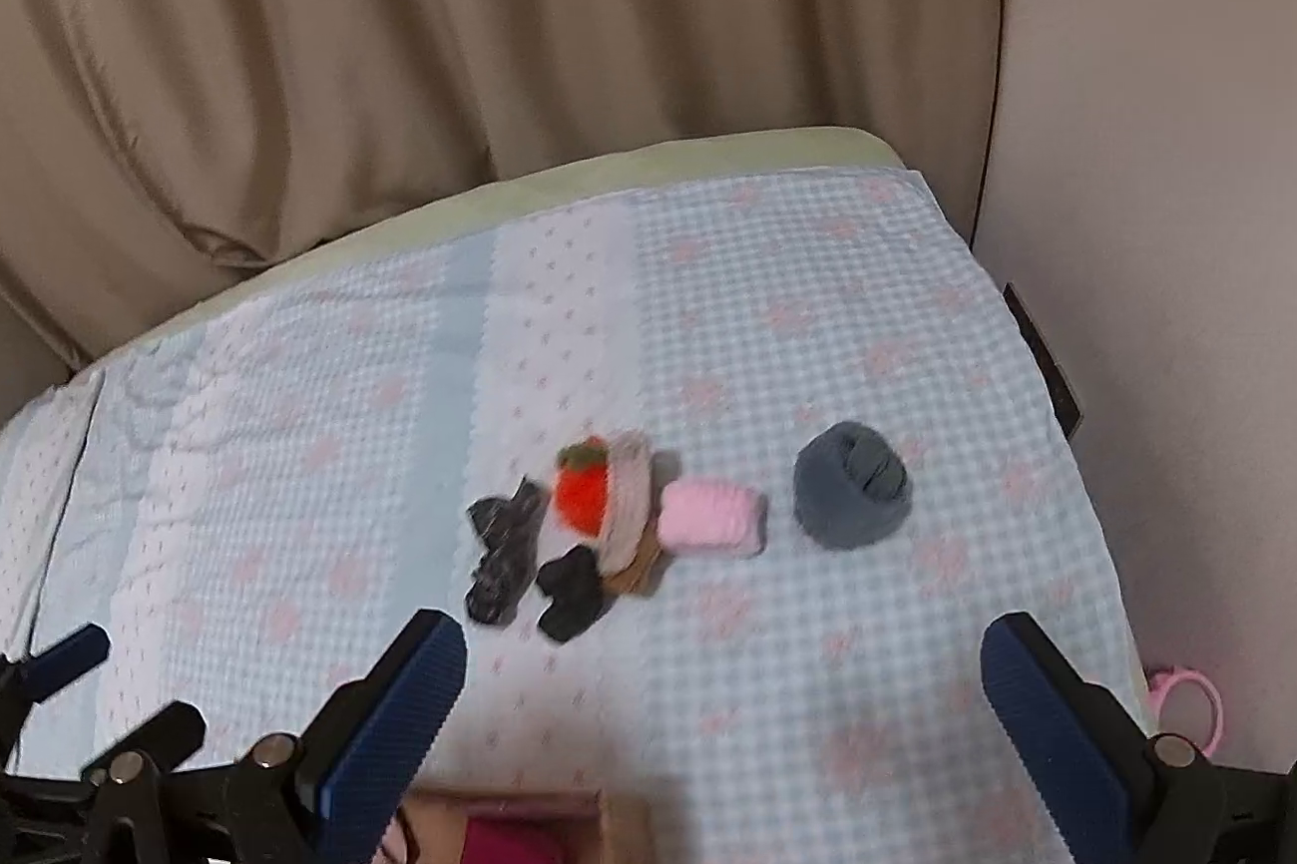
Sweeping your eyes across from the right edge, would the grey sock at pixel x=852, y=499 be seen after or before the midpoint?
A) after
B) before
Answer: B
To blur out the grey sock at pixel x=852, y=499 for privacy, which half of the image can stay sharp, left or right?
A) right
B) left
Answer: B
